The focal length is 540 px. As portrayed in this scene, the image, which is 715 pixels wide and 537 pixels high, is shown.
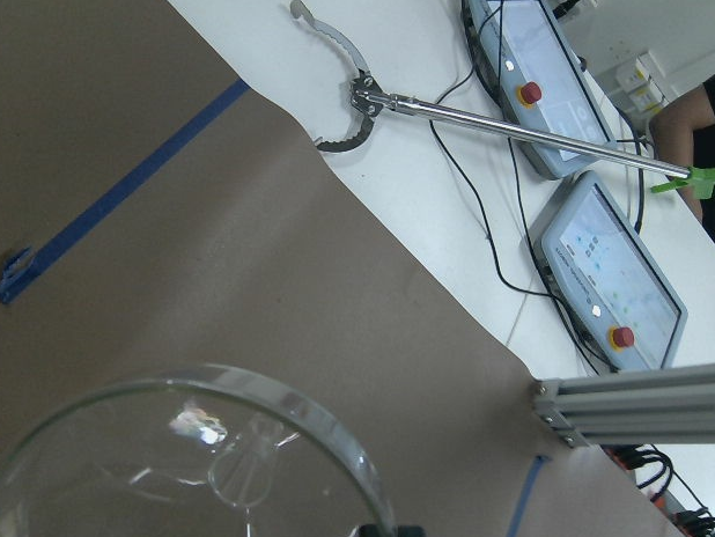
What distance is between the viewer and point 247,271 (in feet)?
1.17

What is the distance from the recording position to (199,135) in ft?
1.19

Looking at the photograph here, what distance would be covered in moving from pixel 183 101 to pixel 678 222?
0.96m

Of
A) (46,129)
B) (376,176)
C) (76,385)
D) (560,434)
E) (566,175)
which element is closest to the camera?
(76,385)

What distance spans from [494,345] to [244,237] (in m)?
0.24

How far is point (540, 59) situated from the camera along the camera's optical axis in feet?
2.58

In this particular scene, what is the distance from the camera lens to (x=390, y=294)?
0.42 m

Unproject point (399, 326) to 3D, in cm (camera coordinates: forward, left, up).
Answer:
(41.9, -3.3, -4.6)

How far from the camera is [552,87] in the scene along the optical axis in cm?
78.3

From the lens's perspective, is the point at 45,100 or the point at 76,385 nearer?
the point at 76,385

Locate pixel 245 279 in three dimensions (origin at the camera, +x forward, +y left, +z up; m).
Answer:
(0.355, 0.074, -0.007)

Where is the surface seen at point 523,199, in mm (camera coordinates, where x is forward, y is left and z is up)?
(726, -224, 93)

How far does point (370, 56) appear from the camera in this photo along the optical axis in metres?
0.62

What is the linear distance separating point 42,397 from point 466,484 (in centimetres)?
30.4

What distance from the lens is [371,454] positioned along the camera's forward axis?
37.7 centimetres

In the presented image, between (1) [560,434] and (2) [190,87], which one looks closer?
(2) [190,87]

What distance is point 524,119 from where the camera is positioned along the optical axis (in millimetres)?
722

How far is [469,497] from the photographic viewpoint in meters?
0.42

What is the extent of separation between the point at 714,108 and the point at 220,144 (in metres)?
1.33

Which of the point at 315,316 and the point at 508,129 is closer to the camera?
the point at 315,316

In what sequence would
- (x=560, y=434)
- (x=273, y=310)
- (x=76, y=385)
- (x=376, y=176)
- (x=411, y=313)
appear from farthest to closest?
1. (x=376, y=176)
2. (x=560, y=434)
3. (x=411, y=313)
4. (x=273, y=310)
5. (x=76, y=385)

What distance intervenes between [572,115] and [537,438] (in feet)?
1.70

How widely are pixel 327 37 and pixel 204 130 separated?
0.29 m
